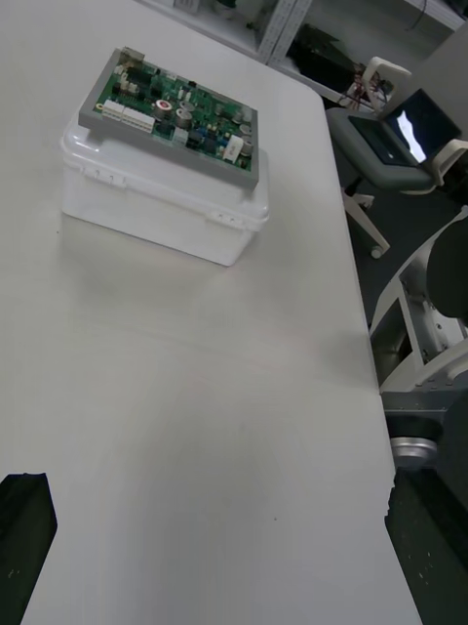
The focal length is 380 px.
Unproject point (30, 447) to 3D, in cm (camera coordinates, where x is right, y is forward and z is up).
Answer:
(-17.3, 32.9, -11.9)

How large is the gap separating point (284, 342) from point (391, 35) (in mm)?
3269

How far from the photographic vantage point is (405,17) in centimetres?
268.8

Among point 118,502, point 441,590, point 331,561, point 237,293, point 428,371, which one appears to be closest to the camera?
point 441,590

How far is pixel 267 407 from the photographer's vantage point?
1.462ft

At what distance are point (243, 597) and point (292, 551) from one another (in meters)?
0.064

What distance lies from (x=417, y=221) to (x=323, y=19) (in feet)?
5.346

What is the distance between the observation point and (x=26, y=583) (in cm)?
8.7

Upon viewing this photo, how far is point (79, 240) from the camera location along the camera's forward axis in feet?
1.536

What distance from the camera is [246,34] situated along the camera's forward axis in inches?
116.35

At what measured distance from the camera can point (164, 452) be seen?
37.1 cm

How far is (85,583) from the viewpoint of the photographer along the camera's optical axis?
0.962 ft

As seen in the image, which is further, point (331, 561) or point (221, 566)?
point (331, 561)

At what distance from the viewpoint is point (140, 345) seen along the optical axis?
0.424m

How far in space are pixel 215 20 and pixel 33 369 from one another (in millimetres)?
3345

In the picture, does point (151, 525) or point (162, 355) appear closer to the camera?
point (151, 525)

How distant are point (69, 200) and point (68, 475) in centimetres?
30.8

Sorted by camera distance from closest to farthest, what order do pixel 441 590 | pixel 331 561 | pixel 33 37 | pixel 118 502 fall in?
pixel 441 590 < pixel 118 502 < pixel 331 561 < pixel 33 37

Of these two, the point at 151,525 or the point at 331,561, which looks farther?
the point at 331,561

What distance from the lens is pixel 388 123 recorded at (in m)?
1.880

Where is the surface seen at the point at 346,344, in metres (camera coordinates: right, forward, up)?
(0.168, 0.556, -0.048)

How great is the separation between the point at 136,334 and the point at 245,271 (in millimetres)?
195

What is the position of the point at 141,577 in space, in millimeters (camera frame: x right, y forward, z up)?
(-73, 310, -218)
